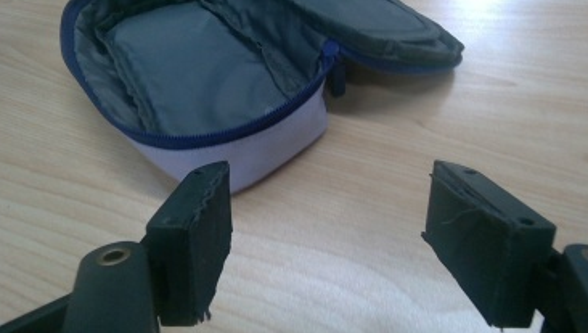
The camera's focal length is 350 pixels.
(1) What depth does the camera see the spot at pixel (558, 153) at, in inches? No need to be exact. Number only.
Solution: 8
(2) Give the pixel coordinates of the pencil case.
Solution: (201, 76)
(3) Camera-to-spot at pixel (474, 119) range, in inches? No need to be exact. Number only.
Solution: 8
